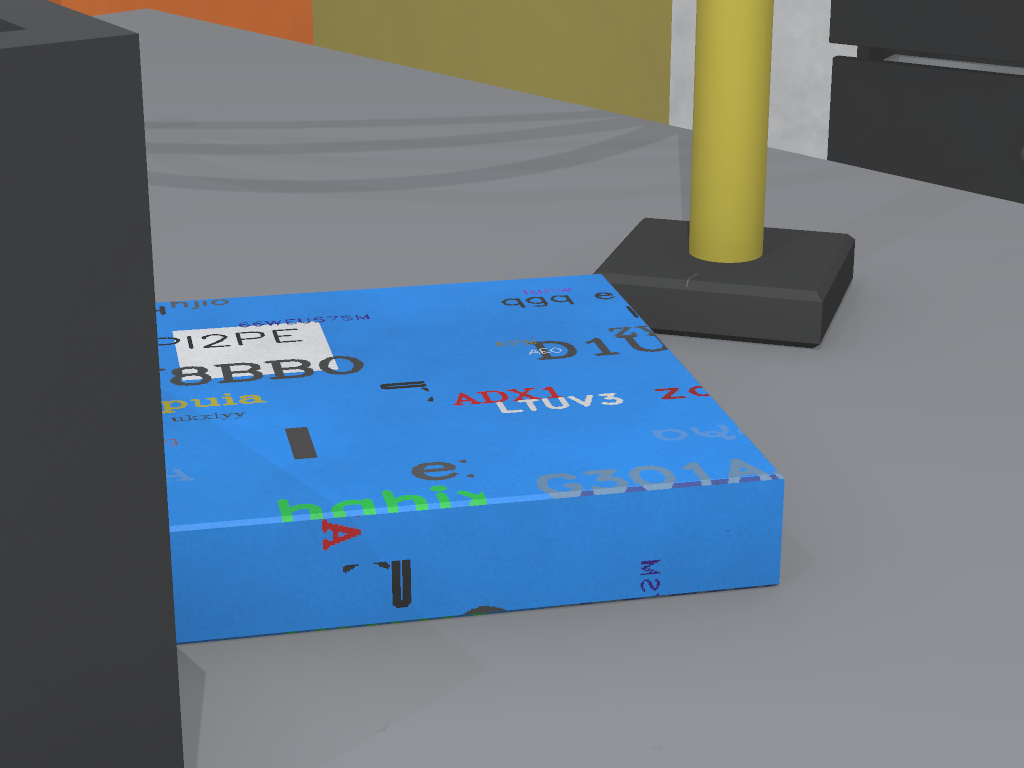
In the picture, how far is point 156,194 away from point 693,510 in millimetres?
327

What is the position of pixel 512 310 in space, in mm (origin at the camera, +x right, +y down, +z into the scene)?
(0, -17, 467)

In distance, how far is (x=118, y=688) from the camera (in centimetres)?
28.7

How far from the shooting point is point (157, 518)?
28.3cm

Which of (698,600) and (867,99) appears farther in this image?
(867,99)

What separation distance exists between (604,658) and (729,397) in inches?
5.32

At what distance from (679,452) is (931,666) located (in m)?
0.06

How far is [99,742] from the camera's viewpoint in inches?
11.33

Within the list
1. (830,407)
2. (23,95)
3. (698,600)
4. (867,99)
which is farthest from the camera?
(867,99)

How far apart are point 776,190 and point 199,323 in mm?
258

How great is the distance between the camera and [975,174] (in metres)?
2.01

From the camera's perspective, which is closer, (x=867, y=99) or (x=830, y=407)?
(x=830, y=407)

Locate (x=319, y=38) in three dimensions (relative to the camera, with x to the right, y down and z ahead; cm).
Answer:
(-22.2, -39.8, 235.6)

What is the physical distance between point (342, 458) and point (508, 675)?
5.7cm

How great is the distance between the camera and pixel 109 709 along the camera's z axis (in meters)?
0.29

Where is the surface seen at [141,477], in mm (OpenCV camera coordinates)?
(-51, 13, 279)

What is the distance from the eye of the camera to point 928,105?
2.02 metres

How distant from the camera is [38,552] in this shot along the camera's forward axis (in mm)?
274

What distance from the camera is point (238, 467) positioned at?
0.38 metres

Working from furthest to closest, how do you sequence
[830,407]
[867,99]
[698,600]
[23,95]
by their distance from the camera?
[867,99] → [830,407] → [698,600] → [23,95]

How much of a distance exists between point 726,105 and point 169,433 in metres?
0.19

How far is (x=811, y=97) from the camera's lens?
3.65 meters
